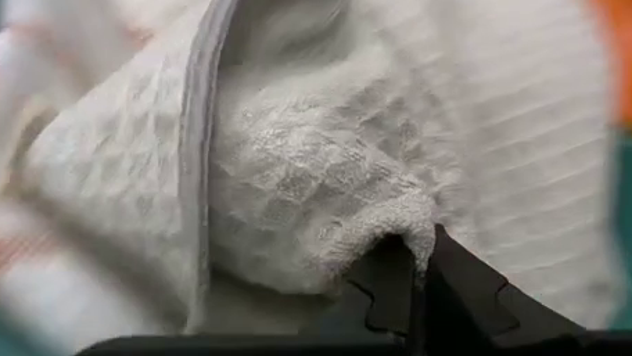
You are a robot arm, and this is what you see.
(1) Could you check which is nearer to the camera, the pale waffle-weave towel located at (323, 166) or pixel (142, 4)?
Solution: the pale waffle-weave towel located at (323, 166)
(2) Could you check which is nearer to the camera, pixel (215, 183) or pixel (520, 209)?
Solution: pixel (215, 183)
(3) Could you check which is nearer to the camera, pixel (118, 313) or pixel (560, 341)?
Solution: pixel (560, 341)
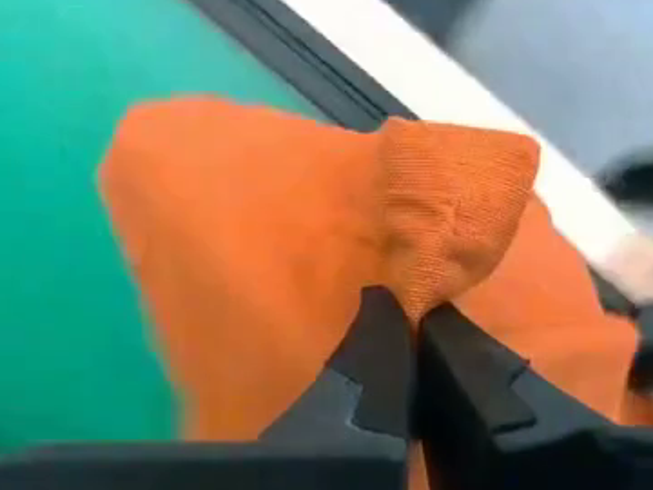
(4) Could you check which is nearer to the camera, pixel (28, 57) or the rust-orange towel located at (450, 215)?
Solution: the rust-orange towel located at (450, 215)
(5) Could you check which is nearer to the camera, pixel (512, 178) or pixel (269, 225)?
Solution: pixel (512, 178)
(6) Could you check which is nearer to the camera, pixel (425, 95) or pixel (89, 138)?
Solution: pixel (425, 95)
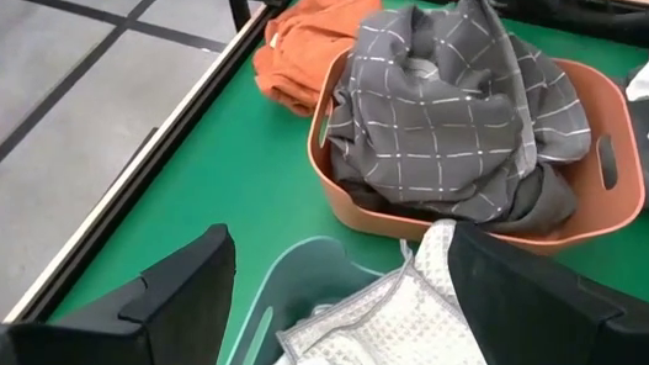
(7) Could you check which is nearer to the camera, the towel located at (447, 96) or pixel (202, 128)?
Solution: the towel located at (447, 96)
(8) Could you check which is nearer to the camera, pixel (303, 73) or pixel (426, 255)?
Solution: pixel (426, 255)
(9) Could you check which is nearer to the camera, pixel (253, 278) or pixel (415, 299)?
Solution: pixel (415, 299)
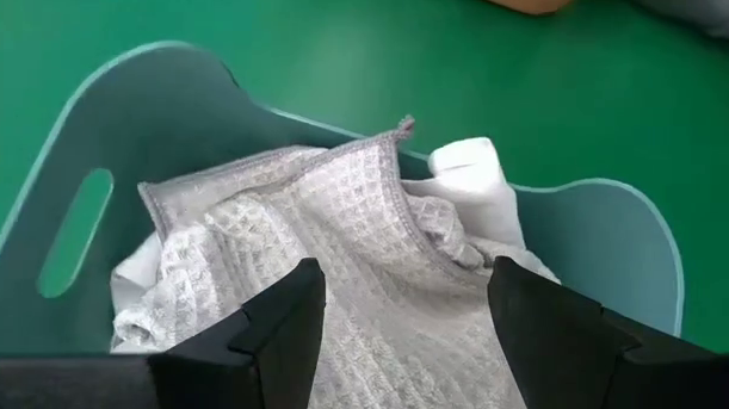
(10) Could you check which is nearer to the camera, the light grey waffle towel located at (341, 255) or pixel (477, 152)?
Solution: the light grey waffle towel located at (341, 255)
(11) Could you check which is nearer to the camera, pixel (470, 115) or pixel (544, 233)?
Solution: pixel (544, 233)
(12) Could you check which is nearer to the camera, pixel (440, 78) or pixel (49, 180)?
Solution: pixel (49, 180)
